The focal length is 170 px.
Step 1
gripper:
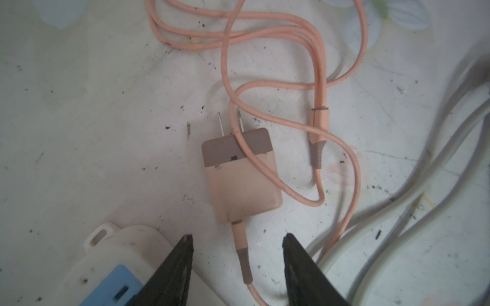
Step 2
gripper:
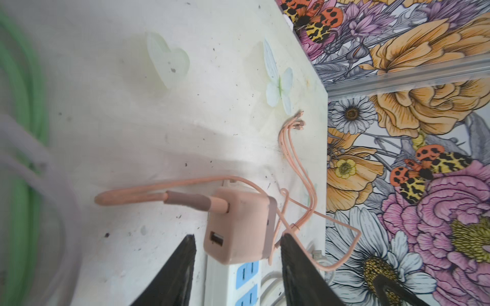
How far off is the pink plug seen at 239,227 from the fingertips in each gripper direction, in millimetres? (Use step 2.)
Right 1 millimetre / up 2 millimetres / forward 10 millimetres
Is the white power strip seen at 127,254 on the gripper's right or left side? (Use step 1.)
Left
